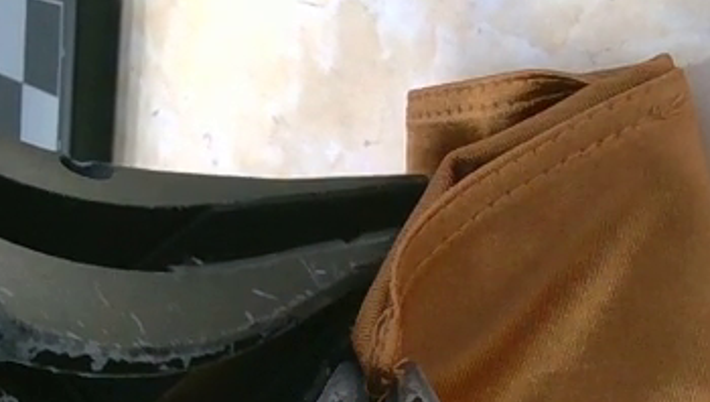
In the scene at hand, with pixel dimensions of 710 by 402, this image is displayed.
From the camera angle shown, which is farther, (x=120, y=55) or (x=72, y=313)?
(x=120, y=55)

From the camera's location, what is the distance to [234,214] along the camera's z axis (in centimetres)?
15.9

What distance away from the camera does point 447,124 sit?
7.41 inches

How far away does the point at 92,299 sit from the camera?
0.366 ft

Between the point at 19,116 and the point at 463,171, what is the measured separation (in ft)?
0.913

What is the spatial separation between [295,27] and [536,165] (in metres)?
0.135

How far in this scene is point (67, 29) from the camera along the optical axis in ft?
1.107

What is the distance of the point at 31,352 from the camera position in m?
0.096

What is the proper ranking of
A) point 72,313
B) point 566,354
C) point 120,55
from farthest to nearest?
point 120,55, point 566,354, point 72,313

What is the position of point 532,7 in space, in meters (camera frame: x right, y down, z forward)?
(0.040, -0.043, 0.198)

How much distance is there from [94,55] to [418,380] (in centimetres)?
25.4

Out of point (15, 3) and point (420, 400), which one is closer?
point (420, 400)

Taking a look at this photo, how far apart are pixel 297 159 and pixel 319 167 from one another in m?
0.012

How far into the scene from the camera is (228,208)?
0.158 metres

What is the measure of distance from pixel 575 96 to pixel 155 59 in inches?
8.35

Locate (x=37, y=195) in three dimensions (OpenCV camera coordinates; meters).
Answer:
(-0.046, -0.001, 0.131)

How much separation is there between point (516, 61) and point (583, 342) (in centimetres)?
7.3

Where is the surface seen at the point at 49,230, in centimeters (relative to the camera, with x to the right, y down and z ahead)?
(-4.6, 0.5, 13.4)

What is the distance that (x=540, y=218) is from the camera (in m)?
0.151

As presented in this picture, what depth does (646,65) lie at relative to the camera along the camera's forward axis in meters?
0.159

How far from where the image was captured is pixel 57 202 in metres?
0.134

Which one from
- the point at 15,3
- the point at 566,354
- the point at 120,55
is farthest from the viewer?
the point at 15,3

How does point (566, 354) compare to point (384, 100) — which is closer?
point (566, 354)
